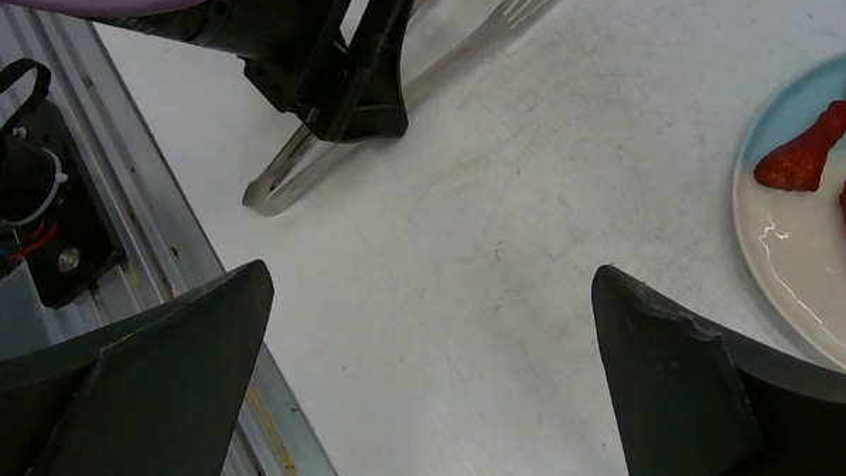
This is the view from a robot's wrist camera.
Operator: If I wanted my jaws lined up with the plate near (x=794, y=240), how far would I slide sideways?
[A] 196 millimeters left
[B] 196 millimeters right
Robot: B
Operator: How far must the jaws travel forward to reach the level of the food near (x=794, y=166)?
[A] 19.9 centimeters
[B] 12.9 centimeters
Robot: B
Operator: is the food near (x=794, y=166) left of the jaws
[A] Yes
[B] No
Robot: B
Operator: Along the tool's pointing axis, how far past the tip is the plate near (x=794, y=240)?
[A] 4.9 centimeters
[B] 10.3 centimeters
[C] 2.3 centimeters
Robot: B
